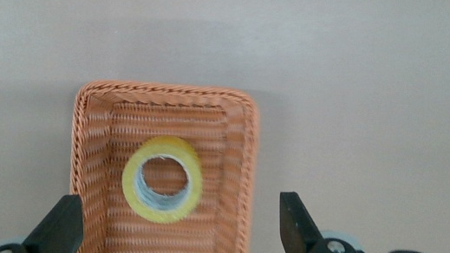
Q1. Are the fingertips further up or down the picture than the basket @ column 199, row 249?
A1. In the picture, the fingertips appear further up.

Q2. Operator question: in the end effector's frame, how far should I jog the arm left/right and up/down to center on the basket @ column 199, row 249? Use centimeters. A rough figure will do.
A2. The gripper should go 1 centimeter right and 24 centimeters down.

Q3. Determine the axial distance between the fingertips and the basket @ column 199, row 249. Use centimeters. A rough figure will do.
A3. 32 centimeters forward.

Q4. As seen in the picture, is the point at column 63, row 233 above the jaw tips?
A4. No.

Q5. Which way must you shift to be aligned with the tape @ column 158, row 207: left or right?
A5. The tape @ column 158, row 207? left.

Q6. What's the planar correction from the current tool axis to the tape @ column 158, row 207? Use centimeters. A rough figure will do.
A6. The alignment correction needed for the tape @ column 158, row 207 in the tool frame is 5 centimeters left and 16 centimeters down.

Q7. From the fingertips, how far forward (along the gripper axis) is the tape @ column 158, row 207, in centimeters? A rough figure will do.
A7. Looks like 29 centimeters.

